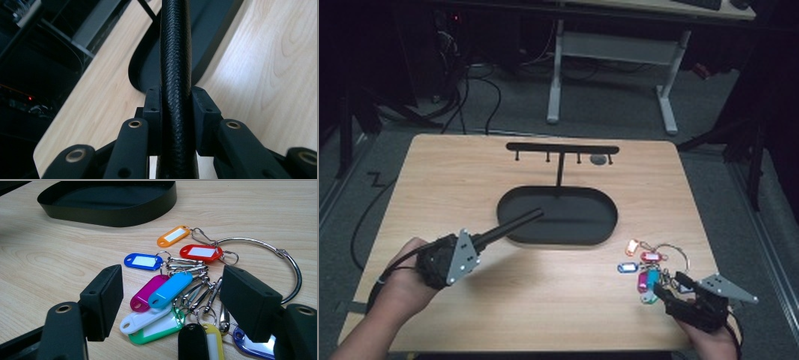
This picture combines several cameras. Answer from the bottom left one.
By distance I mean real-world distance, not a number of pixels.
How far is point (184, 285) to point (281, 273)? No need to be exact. 0.09 m
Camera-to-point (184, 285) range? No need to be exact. 0.14 m
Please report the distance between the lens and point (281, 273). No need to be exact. 0.15 m
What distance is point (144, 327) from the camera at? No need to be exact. 0.13 m
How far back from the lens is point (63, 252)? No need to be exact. 0.23 m
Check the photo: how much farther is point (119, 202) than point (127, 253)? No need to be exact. 0.11 m
